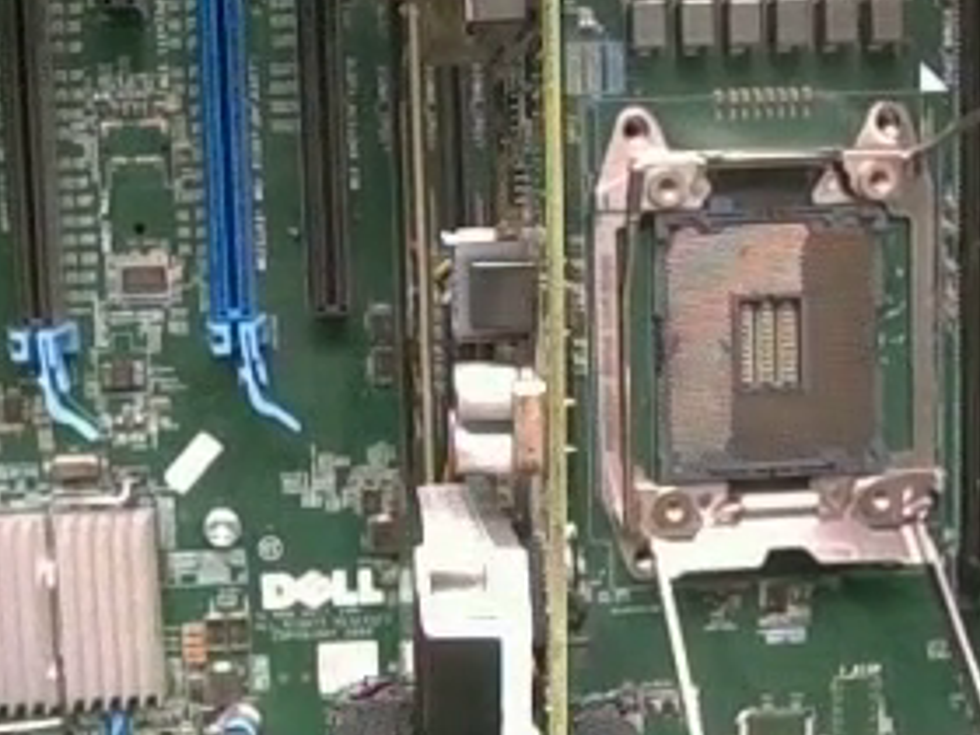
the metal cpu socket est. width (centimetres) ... 5.0
